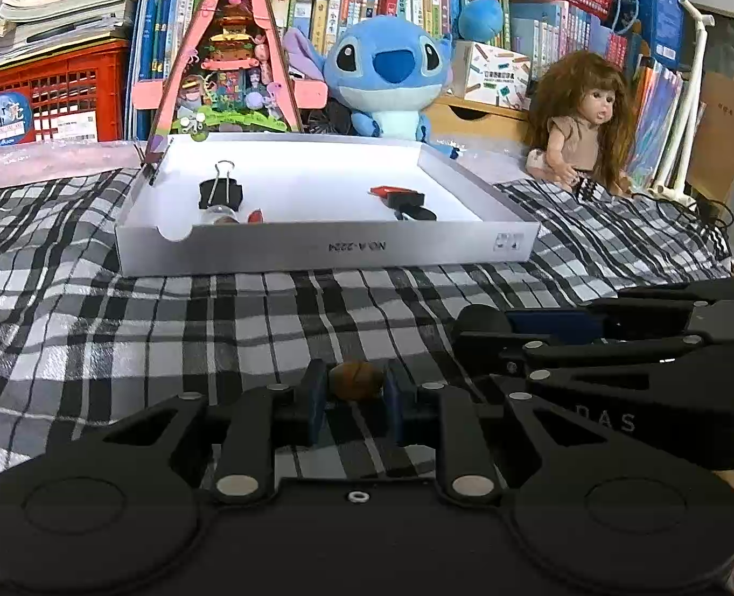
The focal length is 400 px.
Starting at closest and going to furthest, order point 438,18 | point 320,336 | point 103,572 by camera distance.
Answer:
1. point 103,572
2. point 320,336
3. point 438,18

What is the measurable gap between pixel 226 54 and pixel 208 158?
11.7cm

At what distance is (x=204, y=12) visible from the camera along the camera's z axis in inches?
11.83

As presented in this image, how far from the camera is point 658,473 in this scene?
0.176 feet

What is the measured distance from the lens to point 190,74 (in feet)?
1.16

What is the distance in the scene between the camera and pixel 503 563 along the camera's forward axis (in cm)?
4.4

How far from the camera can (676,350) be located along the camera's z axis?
10.4 centimetres

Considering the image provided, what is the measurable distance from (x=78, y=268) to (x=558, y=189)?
20.66 inches

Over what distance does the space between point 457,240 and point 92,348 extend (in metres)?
0.23

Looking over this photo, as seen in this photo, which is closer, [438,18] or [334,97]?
[334,97]

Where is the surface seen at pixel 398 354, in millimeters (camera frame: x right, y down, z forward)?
(16, 29, 202)

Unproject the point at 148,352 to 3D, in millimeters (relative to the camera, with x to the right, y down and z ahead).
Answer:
(-101, 27, 167)

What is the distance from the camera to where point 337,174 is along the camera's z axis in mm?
395

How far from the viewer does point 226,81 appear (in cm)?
37.0

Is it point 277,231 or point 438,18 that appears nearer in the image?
point 277,231

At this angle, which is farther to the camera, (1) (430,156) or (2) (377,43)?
(1) (430,156)

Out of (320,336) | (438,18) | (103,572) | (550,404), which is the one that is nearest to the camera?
(103,572)

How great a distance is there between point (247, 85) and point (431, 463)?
40.8cm

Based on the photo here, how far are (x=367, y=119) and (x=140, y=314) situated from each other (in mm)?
359

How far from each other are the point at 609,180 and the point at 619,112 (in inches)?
4.46

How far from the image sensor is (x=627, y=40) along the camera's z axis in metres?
0.56

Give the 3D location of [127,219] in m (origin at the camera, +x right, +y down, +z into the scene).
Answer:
(-0.152, -0.048, 0.220)

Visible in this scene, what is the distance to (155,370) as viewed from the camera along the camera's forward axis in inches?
6.39
